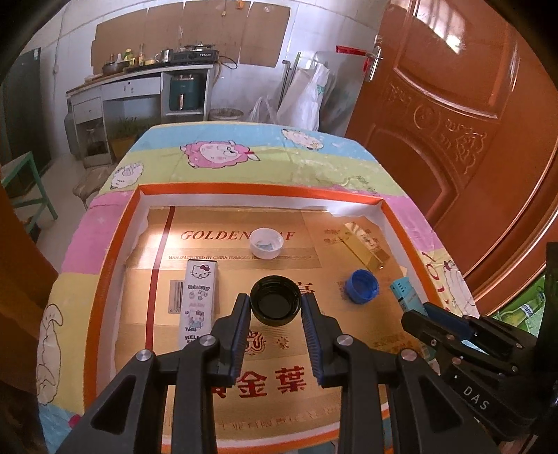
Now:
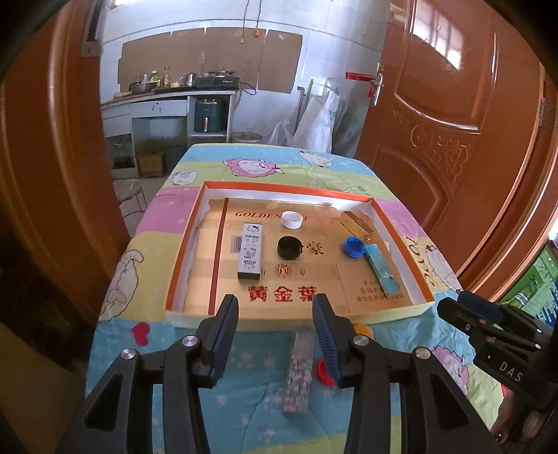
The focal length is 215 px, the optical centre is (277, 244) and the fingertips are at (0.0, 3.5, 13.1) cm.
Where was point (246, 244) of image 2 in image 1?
[188, 303]
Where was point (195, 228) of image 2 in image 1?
[121, 267]
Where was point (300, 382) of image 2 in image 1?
out of view
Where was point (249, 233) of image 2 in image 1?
[195, 282]
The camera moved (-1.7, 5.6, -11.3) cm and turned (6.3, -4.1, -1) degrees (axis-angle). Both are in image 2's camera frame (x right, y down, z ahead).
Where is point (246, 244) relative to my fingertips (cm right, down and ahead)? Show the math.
Same point in image 1: (188, 303)
Lens distortion: small
Corrected for the turn = (188, 303) rotated by (-6.3, 4.1, 1) degrees = (201, 326)
Shift in y = 326 − 244 = 82 px
Pixels from centre = 326 − 244 = 82 px
Depth = (focal length × move down − pixels from centre × move ahead) ÷ shift = (215 × 5.6 − 82 × (-11.3)) ÷ 82 = (1204 − (-926.6)) ÷ 82 = 2130.6 ÷ 82 = 26.0 cm
Right of the camera = (x − centre x) × depth ÷ focal length = (246 − 277) × 26.0 ÷ 215 = -3.7 cm
Down from the camera = (y − centre y) × depth ÷ focal length = (244 − 244) × 26.0 ÷ 215 = 0.0 cm
From the fingertips = (right, down, depth) − fingertips = (-3.7, 0.0, 26.0) − (0.0, 3.5, 13.1) = (-3.7, -3.5, 12.9) cm
If I closed now, would that point be between the fingertips? no
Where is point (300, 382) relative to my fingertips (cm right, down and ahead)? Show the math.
Same point in image 1: out of view, so can't triangulate
Depth by eye ≈ 14.7 cm
Right of the camera ≈ 1.9 cm
Down from the camera ≈ 11.2 cm
From the fingertips = (right, down, depth) − fingertips = (1.9, 11.2, 14.7) − (0.0, 3.5, 13.1) = (1.9, 7.7, 1.6) cm
If I closed now, would that point be between the fingertips? no
